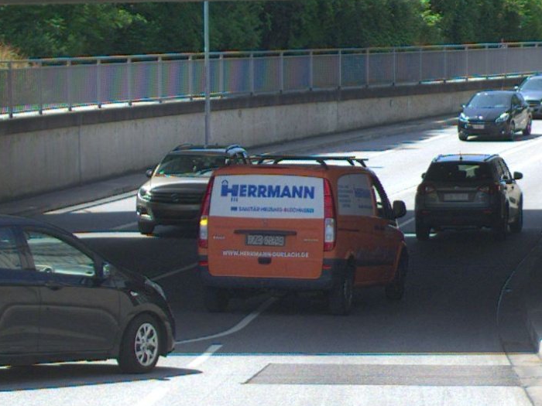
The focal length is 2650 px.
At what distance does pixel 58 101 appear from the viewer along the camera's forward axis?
62891mm

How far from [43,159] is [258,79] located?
1719 cm

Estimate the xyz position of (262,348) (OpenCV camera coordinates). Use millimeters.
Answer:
(-93, 1511, 27786)

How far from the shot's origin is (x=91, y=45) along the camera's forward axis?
247 feet

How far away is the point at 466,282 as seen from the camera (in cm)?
3971

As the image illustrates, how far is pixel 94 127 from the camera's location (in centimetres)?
6513

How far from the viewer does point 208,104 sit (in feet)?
241

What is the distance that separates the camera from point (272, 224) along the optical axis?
32.8m

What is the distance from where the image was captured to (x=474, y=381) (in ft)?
77.5

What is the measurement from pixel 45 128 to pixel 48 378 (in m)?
38.3

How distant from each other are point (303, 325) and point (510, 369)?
655cm

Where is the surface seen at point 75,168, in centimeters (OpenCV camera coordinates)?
(-466, -80, 6383)

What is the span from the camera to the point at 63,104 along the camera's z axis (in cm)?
6341

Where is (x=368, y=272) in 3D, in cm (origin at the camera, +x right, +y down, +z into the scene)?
(123, 87, 3350)

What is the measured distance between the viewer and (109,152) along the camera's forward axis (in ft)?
218
